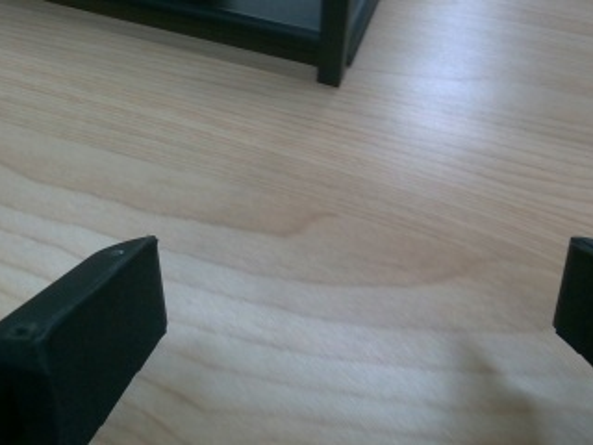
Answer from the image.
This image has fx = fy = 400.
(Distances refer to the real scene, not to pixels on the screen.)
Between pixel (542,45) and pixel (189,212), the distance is 18.5 cm.
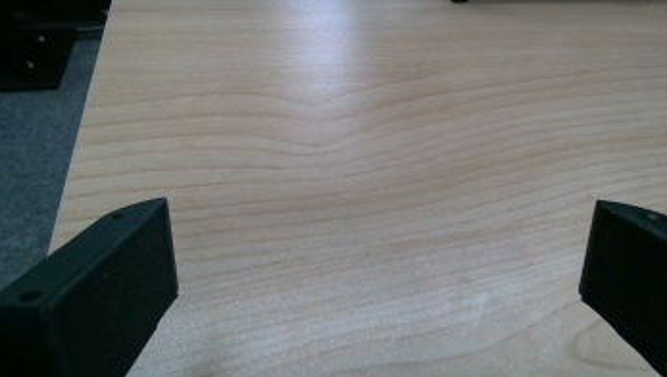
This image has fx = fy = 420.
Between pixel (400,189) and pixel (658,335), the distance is 9.1 cm.
